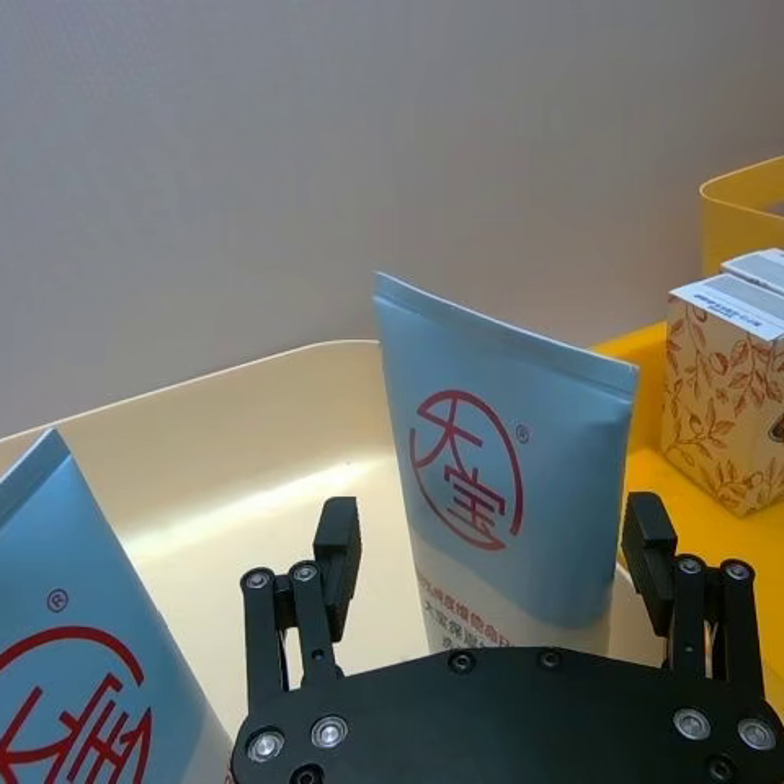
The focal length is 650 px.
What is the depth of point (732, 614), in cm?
14.3
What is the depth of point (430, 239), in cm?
36.2
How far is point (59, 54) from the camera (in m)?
0.26
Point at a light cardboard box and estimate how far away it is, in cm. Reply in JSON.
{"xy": [739, 392], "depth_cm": 28.2}
